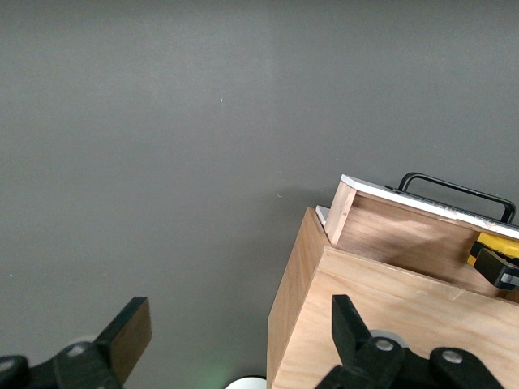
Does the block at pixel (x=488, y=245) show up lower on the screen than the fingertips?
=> No
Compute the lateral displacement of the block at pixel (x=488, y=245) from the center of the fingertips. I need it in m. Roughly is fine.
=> Right 0.31 metres
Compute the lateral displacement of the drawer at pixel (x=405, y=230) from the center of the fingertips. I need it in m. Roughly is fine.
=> Right 0.22 metres
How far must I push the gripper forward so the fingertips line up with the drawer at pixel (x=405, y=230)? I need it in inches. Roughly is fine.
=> 12 inches
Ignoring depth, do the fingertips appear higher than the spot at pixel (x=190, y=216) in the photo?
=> No
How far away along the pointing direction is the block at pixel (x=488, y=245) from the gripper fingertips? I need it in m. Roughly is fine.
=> 0.25 metres
